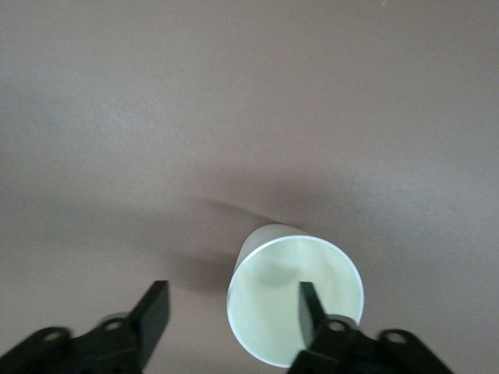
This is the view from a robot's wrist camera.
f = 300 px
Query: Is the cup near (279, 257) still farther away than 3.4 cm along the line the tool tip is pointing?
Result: Yes.
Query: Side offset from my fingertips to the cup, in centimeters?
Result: Right 3.3 cm.
